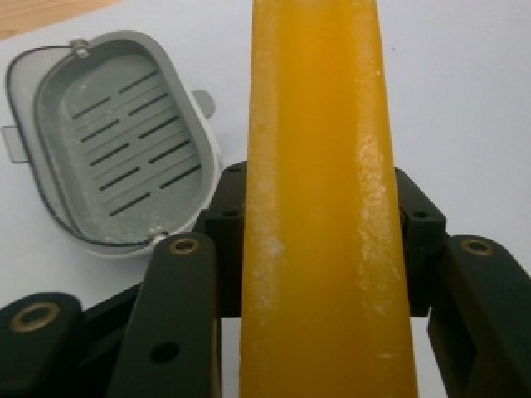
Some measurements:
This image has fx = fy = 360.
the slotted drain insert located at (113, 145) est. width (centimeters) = 9
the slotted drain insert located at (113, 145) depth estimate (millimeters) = 199
